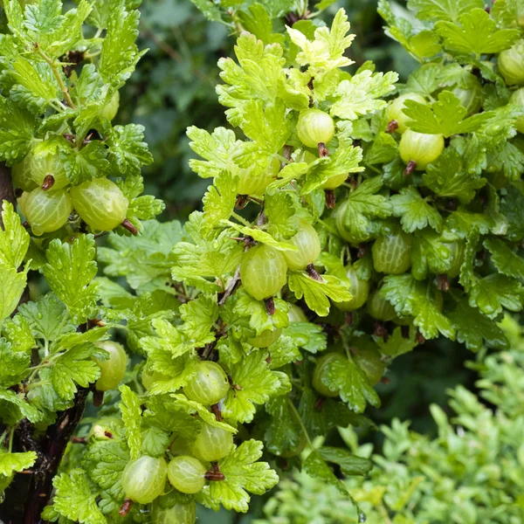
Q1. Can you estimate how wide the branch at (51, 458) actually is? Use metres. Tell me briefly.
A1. I'd put it at 0.008 m.

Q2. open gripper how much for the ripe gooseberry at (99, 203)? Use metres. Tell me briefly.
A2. Roughly 0.017 m.

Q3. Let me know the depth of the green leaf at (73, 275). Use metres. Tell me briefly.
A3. I'd say 0.375 m.

